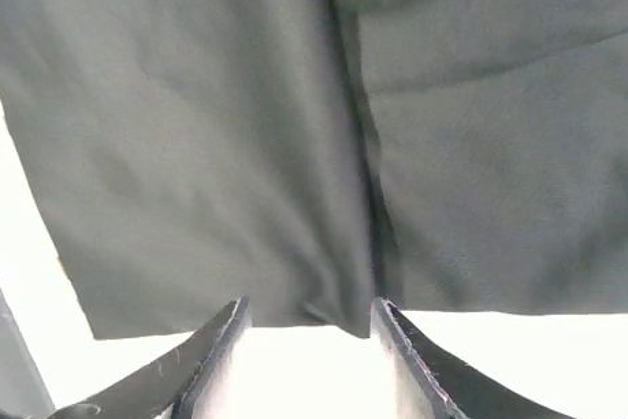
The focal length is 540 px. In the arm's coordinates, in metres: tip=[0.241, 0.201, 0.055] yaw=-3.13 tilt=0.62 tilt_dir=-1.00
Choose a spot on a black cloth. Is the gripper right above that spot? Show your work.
Black cloth: pixel (433, 110)
Where the gripper would land: (353, 260)
Gap right in the image ~ 0.024 m
Gap up in the image ~ 0.052 m
Image right, in the arm's axes = (cos(yaw), sin(yaw)) = (cos(-3.13), sin(-3.13)) = (-1.000, -0.012)
Image up, in the arm's axes = (-sin(yaw), cos(yaw)) = (0.012, -1.000)
Move = gap right * image right + gap up * image up = 0.024 * (-1.000, -0.012) + 0.052 * (0.012, -1.000) = (-0.023, -0.052) m
New position = tip + move = (0.241, 0.201) + (-0.023, -0.052) = (0.218, 0.149) m
Distance to move = sqrt((-0.023)**2 + (-0.052)**2) = 0.057 m
Lined up (within 0.02 m)? 0.057 >= 0.02, so no
